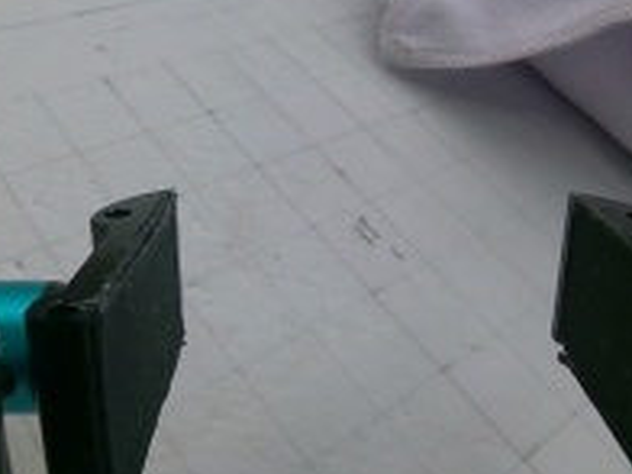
Input: Find the real distance, not the image one, between the surface at 288,359 and the surface at 17,27. A rough figure will do.
Output: 129 millimeters
Input: Which is closer to the camera if you compare the surface at 49,401 and the surface at 211,382?
Output: the surface at 49,401
Input: which of the surface at 82,256 and the surface at 11,295 does the camera see from farther away
Output: the surface at 82,256
